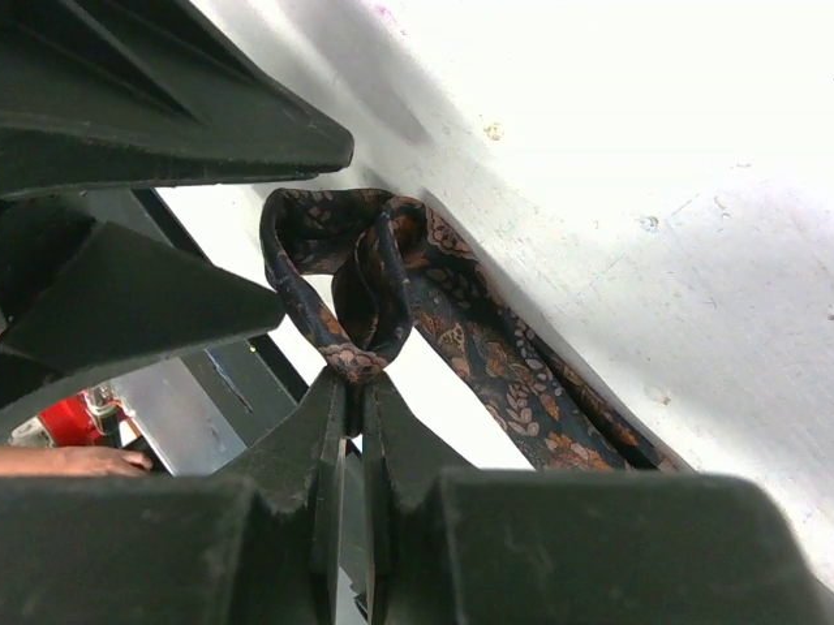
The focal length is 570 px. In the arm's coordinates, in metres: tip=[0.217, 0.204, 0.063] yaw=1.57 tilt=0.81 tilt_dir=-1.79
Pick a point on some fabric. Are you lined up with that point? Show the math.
Fabric: at (362, 235)
Going straight down, the gripper lands at: (459, 303)
Gap right in the picture ≈ -0.025 m
Gap up in the picture ≈ 0.021 m
Picture right, in the arm's axes = (cos(yaw), sin(yaw)) = (cos(1.57), sin(1.57)) = (0.001, 1.000)
Picture up, in the arm's axes = (-sin(yaw), cos(yaw)) = (-1.000, 0.001)
Move = gap right × picture right + gap up × picture up = -0.025 × (0.001, 1.000) + 0.021 × (-1.000, 0.001) = (-0.021, -0.025) m
Goal = tip + move = (0.217, 0.204) + (-0.021, -0.025) = (0.196, 0.179) m
Length of the move = √((-0.021)² + (-0.025)²) = 0.033 m
Lined up (within 0.02 m)? 0.033 ≥ 0.02, so no
